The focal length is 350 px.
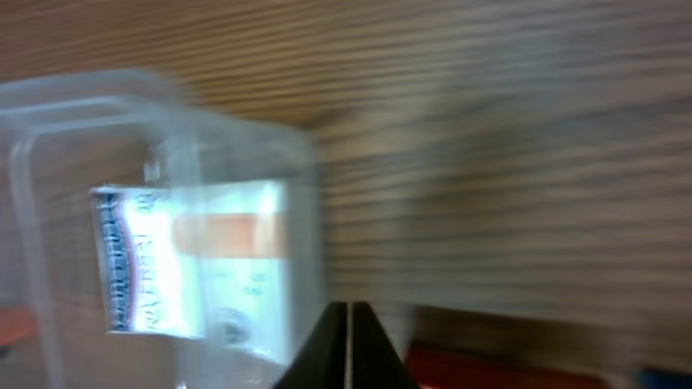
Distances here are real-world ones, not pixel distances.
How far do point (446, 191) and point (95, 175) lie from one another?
221 mm

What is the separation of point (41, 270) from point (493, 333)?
31.6 cm

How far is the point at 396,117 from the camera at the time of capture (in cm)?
16.0

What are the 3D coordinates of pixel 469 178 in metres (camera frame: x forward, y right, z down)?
(0.154, 0.056, -0.006)

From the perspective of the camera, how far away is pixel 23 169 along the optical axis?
0.252 m

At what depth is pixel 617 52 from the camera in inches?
5.10

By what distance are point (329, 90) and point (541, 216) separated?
0.361 feet

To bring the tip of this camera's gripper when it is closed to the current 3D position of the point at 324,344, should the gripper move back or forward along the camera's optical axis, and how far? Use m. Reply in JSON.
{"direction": "back", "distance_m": 0.026}

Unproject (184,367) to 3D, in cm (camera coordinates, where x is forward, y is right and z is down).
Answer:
(23.1, -10.5, 11.6)

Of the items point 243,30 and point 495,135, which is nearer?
point 495,135

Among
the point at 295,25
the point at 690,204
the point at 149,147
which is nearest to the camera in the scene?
the point at 690,204

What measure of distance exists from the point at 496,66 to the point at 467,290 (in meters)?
0.099

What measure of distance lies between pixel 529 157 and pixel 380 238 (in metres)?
0.075

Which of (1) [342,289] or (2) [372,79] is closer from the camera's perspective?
(2) [372,79]

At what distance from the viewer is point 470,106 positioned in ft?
0.489

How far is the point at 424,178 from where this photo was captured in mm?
160

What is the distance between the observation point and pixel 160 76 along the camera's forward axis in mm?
200

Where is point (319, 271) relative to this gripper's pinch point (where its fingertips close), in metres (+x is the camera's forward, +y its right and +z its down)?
(0.091, -0.012, 0.007)

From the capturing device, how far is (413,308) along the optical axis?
0.172 m

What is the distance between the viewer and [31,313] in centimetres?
27.7

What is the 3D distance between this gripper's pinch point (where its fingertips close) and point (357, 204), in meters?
0.084

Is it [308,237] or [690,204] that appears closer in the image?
[690,204]

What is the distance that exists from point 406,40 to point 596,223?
110mm

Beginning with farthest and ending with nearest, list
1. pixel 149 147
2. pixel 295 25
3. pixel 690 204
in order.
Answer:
pixel 149 147, pixel 295 25, pixel 690 204

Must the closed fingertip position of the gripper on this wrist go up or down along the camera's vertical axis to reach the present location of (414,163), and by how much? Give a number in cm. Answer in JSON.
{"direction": "up", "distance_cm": 4.8}

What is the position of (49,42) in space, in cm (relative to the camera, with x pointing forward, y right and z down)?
(22.4, -18.9, -9.7)

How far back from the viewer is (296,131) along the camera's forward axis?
177 mm
